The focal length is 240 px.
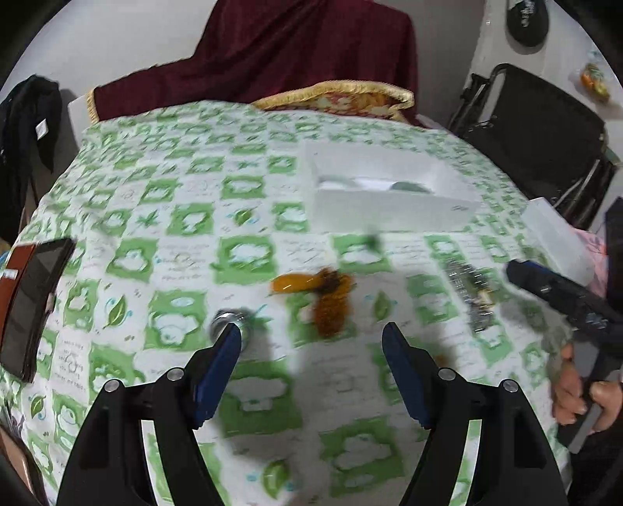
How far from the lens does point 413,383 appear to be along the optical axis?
7.2 cm

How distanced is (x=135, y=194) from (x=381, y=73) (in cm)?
50.9

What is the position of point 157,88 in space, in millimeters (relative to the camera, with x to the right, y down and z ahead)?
(-293, -333, 286)

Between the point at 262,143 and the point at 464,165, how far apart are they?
396 millimetres

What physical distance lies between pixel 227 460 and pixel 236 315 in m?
0.09

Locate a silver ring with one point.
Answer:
(228, 319)

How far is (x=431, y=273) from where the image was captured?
0.625 ft

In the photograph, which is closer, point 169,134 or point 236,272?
point 236,272

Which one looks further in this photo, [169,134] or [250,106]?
[250,106]

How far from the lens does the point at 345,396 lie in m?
0.12

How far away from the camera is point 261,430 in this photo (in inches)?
3.98

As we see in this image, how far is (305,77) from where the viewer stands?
1.236 ft

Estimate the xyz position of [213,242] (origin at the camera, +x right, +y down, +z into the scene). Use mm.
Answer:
(-77, -17, 175)

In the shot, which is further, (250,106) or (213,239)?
(250,106)

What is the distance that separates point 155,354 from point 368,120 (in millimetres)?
538

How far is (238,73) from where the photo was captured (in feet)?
1.06

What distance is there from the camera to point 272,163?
26.4 cm

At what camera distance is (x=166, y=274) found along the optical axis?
0.15 metres
